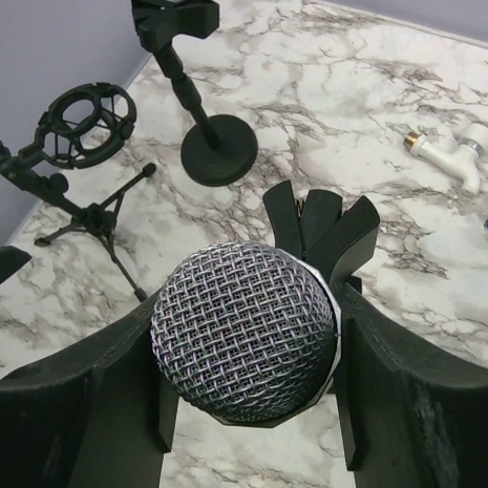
Would it be wrong to deny that the white plastic tap is to the right of the microphone, from the camera's perspective? Yes.
Would the camera flash's light be stronger by the time it reached the microphone than at the white plastic tap? Yes.
Suppose a fan blew on the white plastic tap from the side that faces the centre of the picture. Which way would it get pushed, left or right? Right.
If a grayscale depth render shows close things white and distant things black, which would be blacker, the white plastic tap or the microphone? The white plastic tap.
